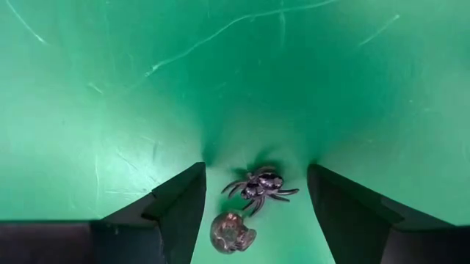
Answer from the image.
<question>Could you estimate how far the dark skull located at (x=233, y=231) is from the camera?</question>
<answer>It's roughly 10.8 centimetres from the lens.</answer>
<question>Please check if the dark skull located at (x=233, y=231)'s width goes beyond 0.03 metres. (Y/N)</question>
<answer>N.</answer>
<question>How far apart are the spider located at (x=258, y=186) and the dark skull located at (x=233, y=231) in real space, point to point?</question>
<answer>~2.4 centimetres</answer>
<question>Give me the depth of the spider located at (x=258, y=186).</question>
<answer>I'd say 10.5 centimetres.</answer>
